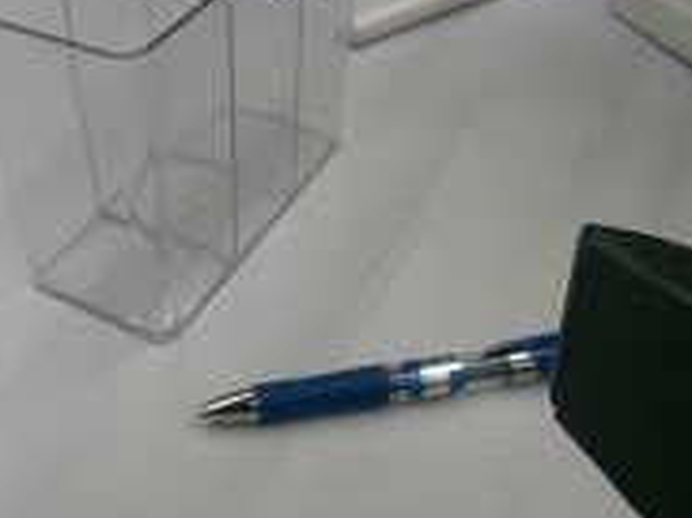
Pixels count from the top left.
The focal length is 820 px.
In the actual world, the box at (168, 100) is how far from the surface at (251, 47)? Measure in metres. 0.041 metres.
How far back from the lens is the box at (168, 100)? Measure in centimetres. 20.4 centimetres.
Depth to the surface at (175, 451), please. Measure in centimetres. 22.5 centimetres.
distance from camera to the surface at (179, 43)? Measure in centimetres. 19.9 centimetres.
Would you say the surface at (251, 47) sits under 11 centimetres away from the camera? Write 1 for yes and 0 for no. 0
